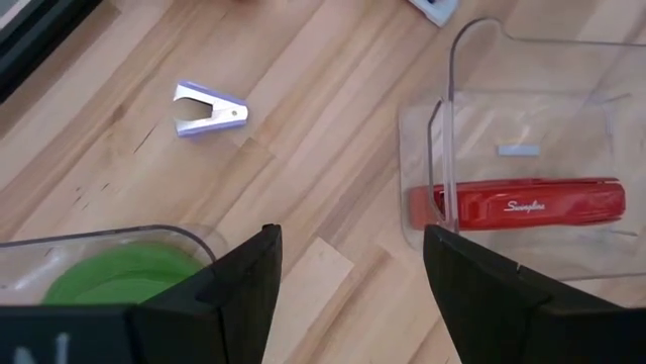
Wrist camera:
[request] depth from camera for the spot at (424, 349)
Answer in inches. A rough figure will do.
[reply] Around 12 inches.
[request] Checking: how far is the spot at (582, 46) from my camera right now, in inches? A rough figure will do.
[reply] Around 13 inches.
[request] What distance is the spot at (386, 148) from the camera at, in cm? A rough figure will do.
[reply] Around 29 centimeters.
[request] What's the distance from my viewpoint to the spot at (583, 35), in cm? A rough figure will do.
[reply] Around 33 centimeters.
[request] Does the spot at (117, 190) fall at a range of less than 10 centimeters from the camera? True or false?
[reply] False.
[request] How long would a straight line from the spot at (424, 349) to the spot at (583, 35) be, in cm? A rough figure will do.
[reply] Around 35 centimeters.
